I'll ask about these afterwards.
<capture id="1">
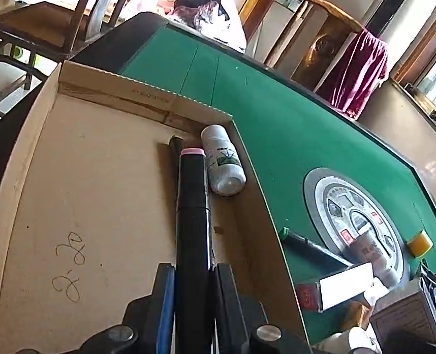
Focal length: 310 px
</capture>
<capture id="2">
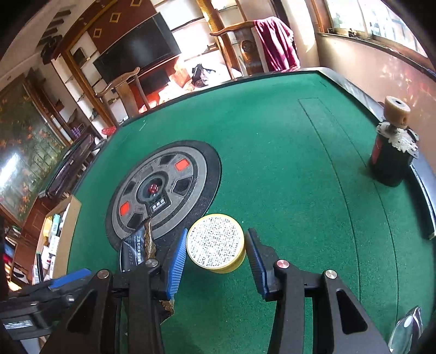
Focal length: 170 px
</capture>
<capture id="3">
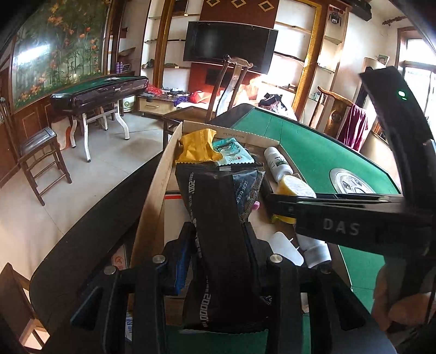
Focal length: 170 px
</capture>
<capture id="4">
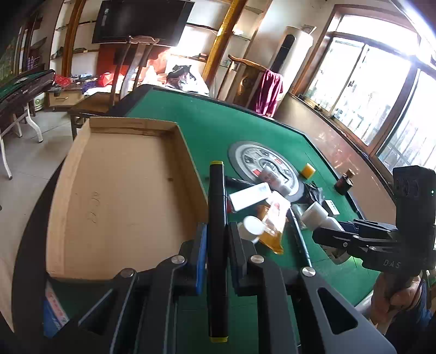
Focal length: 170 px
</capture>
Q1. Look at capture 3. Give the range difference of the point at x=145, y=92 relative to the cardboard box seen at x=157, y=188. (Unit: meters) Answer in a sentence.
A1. The point at x=145, y=92 is 1.411 m farther back.

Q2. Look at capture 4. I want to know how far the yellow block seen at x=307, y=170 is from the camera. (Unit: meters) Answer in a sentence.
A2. It's roughly 0.449 m from the lens.

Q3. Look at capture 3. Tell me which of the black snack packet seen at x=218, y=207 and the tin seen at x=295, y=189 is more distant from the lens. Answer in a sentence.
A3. I'd go with the tin.

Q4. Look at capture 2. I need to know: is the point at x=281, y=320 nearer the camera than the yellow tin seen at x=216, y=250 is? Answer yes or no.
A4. yes

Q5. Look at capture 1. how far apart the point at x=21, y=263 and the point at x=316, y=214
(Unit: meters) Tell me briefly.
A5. ~0.328 m

